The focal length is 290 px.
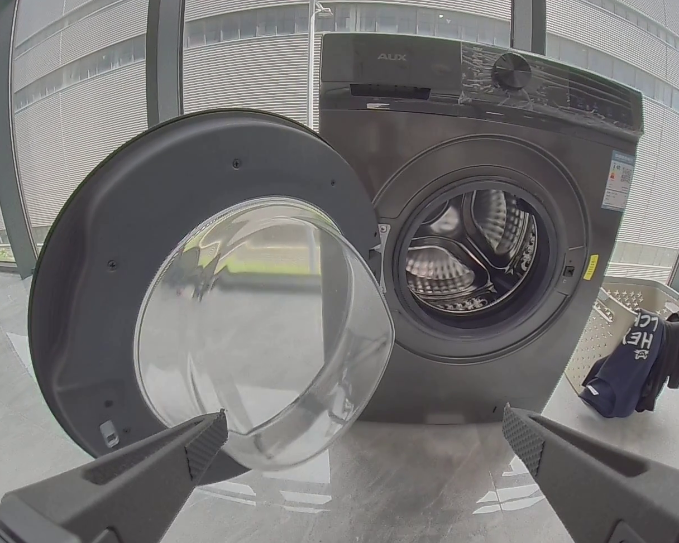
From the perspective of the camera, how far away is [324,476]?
0.580 metres

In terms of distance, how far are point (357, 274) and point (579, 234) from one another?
0.446m

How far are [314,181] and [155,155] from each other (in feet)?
0.553

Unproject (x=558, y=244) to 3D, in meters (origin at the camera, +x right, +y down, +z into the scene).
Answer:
(0.410, -0.051, 0.458)

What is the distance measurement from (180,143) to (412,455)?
752 mm

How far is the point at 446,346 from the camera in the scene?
0.574 m

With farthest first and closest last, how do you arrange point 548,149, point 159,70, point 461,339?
1. point 159,70
2. point 461,339
3. point 548,149

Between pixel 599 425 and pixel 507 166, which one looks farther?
pixel 599 425

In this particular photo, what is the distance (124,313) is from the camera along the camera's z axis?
0.201 m

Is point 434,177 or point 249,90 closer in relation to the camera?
point 434,177

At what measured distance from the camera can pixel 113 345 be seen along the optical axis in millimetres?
199

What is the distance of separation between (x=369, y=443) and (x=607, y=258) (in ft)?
2.253

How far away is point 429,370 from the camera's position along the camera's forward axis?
0.604 m

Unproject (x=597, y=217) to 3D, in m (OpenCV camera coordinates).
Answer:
(0.480, -0.101, 0.419)

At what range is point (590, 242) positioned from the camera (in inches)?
17.33

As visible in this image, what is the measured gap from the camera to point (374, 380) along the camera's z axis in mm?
364

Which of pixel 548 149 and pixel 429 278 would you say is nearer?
pixel 548 149

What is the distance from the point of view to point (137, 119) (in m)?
1.139

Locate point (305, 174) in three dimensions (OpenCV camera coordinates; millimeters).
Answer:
(-37, -103, 302)

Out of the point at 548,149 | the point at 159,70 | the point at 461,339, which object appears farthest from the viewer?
the point at 159,70

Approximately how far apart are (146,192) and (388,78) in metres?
0.363

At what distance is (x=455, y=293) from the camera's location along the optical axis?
0.600 m

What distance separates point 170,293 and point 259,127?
16.6cm
